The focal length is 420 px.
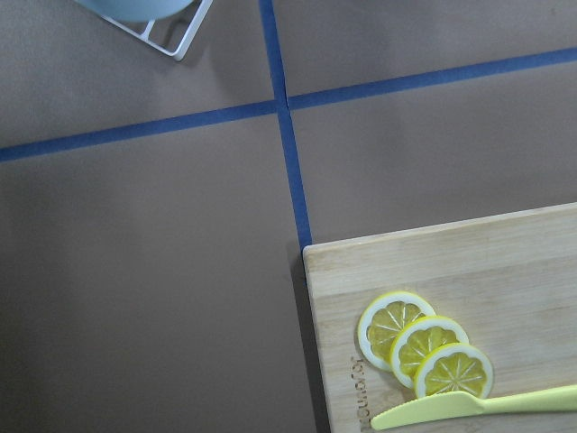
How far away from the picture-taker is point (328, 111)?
1.022ft

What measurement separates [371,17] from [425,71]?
56 mm

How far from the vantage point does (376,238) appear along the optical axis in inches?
12.07

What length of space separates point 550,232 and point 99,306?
341 millimetres

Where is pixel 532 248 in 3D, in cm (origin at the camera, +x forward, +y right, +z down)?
(30.5, 17.7, 2.1)

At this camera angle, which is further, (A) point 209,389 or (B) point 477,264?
(A) point 209,389

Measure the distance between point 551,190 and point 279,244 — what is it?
208mm

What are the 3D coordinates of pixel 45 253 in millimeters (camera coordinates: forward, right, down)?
(320, -186, 26)

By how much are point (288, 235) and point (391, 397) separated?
0.471ft

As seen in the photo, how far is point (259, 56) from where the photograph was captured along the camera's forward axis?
308mm

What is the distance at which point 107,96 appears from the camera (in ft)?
1.020

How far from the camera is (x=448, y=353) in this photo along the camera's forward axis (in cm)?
30.2

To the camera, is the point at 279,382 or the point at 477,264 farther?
the point at 279,382

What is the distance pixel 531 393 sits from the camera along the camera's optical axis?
1.020 ft

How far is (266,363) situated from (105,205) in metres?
0.173

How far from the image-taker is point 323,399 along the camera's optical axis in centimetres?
32.7

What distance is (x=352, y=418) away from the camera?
0.316m

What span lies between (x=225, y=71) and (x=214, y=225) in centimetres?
11.5

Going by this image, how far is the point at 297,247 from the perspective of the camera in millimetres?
319

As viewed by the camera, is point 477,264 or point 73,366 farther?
point 73,366

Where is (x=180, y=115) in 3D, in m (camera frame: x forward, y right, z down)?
(0.312, -0.080, -0.077)
